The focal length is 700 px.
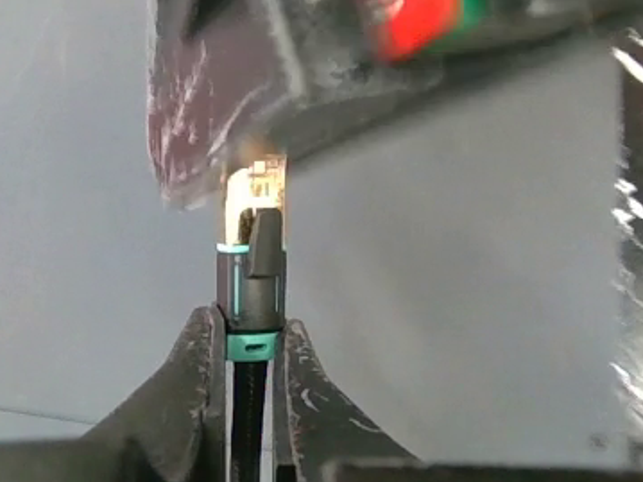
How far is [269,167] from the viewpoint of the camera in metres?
0.13

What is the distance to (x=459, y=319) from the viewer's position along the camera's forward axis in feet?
0.74

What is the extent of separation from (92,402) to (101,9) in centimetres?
18.1

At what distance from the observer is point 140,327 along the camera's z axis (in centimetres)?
27.1

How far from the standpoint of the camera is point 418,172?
244mm

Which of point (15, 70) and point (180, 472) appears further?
point (15, 70)

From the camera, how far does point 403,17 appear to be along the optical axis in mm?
73

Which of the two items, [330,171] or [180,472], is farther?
[330,171]

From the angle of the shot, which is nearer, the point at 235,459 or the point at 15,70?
the point at 235,459

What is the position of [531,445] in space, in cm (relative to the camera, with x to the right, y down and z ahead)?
(6.2, 6.0, 21.0)

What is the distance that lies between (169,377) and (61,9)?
11.16 inches

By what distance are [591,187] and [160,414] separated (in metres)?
0.17

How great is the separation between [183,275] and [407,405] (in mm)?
100

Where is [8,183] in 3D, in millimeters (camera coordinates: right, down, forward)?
(-148, -27, 318)

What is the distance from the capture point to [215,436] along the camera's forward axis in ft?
0.30

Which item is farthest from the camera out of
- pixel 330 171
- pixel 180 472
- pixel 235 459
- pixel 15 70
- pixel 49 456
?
pixel 15 70

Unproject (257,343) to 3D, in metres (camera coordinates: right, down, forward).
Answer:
(-0.012, 0.019, 0.131)

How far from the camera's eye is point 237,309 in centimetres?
13.0

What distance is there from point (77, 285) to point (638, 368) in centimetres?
21.6

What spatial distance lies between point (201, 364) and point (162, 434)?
29 millimetres

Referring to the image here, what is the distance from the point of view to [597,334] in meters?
0.21

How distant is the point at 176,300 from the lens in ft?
0.88

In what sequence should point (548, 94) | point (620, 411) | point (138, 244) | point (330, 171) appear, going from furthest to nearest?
1. point (138, 244)
2. point (330, 171)
3. point (548, 94)
4. point (620, 411)
